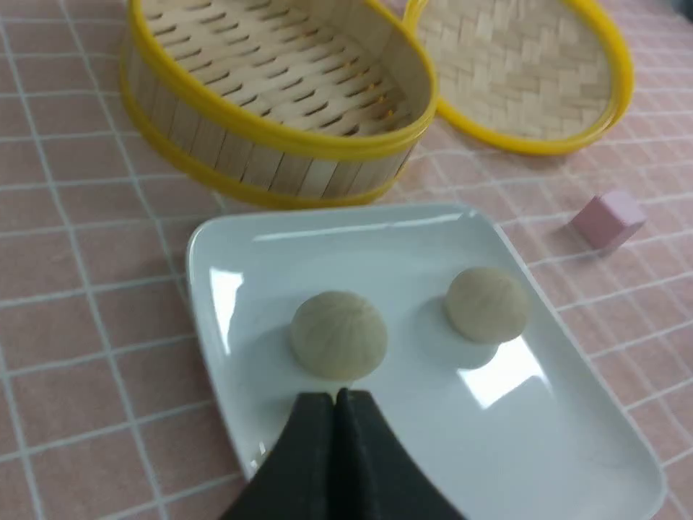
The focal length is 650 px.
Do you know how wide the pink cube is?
Approx. 2.0 inches.

